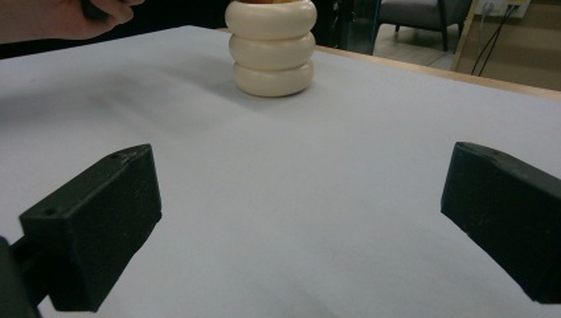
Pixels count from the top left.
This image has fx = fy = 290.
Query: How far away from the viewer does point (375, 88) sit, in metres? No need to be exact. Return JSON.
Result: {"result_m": 0.37}
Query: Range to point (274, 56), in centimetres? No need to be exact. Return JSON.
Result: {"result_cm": 31}
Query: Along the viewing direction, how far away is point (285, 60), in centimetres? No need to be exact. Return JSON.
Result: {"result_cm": 32}
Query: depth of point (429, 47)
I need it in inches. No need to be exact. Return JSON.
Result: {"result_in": 122}
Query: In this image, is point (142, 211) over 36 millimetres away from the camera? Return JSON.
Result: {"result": true}
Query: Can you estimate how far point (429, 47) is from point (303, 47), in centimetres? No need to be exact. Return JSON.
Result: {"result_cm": 337}
